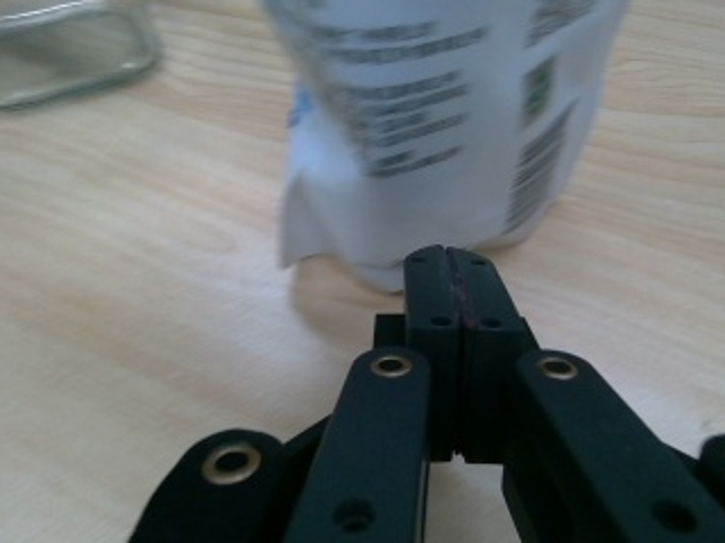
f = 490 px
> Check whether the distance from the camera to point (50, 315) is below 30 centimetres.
yes
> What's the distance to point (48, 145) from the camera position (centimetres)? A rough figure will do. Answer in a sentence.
Point (48, 145) sits 18 centimetres from the camera.
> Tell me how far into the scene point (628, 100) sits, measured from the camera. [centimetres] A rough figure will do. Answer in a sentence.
Along the camera's viewing axis, point (628, 100) is 19 centimetres out.
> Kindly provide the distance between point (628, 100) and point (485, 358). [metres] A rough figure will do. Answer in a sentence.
The vector from point (628, 100) to point (485, 358) has a length of 0.17 metres.
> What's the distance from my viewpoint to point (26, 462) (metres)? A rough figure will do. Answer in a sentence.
Point (26, 462) sits 0.11 metres from the camera.
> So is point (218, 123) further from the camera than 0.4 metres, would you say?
no
